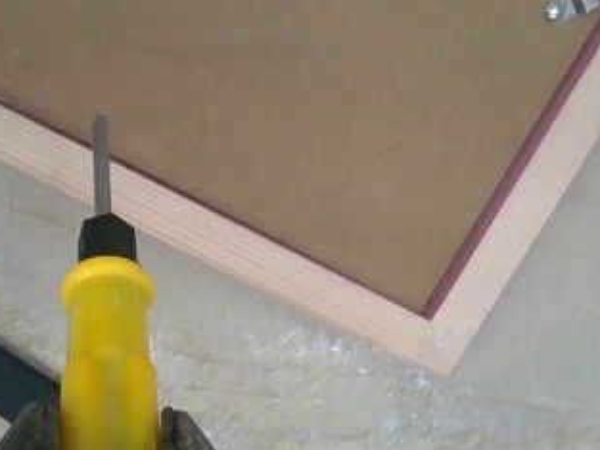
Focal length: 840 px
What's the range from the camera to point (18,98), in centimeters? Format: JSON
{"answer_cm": 25.8}
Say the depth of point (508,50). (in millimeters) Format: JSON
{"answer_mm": 289}
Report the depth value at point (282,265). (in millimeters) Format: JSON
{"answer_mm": 289}
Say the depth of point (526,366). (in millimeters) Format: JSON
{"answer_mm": 315}
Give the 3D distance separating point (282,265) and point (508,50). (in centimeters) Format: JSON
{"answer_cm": 9.9}
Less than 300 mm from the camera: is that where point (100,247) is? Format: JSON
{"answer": true}
